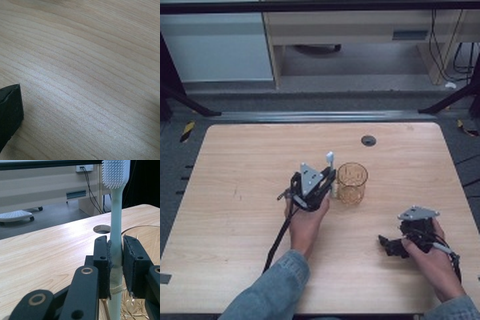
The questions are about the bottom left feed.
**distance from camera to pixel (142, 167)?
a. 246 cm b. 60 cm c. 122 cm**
c

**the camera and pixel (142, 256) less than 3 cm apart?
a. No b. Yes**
a

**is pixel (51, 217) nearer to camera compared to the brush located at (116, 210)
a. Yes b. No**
b

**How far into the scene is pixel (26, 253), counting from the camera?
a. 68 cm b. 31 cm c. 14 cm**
b

